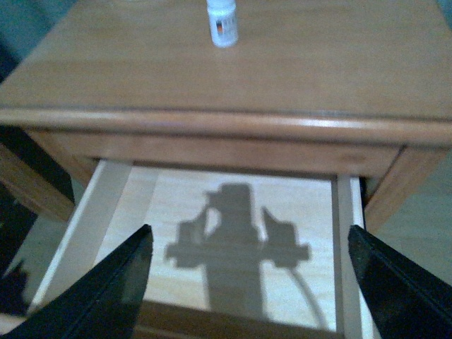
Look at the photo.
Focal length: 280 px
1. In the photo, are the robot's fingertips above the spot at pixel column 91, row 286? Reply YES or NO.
YES
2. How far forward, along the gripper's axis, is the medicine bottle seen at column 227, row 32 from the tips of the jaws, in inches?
9.9
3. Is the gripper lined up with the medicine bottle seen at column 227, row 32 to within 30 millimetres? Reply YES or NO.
NO
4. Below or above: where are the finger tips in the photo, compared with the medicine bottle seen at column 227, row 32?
below
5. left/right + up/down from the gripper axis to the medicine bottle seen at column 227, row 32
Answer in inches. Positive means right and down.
(-0.3, -2.0)
